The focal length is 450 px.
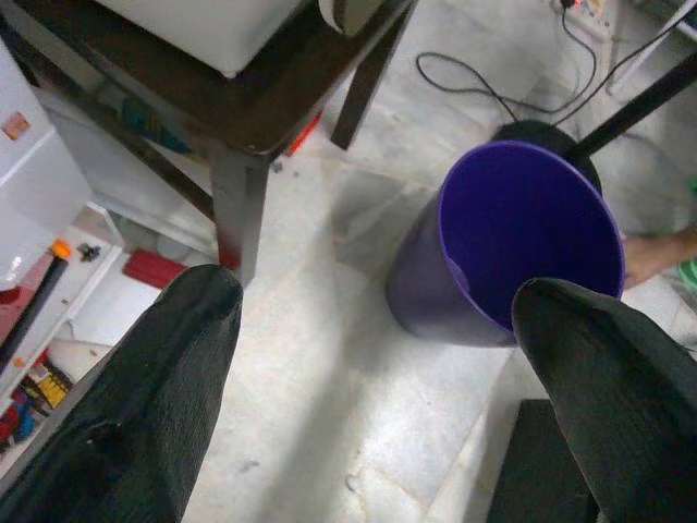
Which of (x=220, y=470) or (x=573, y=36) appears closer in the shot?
(x=220, y=470)

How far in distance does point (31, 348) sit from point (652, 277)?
1.211 m

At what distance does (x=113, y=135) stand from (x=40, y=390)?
37.3cm

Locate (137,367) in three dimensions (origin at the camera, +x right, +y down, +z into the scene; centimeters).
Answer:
(-3.0, 1.5, 6.3)

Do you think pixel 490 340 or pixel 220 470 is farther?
pixel 220 470

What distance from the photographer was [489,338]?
0.576 metres

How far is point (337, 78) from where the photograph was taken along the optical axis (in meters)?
0.403

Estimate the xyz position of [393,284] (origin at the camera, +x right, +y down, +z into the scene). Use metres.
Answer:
(0.072, 0.041, 0.758)

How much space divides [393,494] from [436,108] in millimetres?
781

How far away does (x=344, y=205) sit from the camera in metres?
0.863

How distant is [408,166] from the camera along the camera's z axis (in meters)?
0.929

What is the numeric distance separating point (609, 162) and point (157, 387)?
1257 mm

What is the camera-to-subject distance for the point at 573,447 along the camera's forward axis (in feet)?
0.272

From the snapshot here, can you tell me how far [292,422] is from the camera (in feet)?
2.353

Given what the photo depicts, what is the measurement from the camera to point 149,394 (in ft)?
0.198

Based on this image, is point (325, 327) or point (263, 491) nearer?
point (263, 491)

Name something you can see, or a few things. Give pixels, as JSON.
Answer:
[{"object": "bin", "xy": [513, 234]}]

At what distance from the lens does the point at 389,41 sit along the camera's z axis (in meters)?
0.646
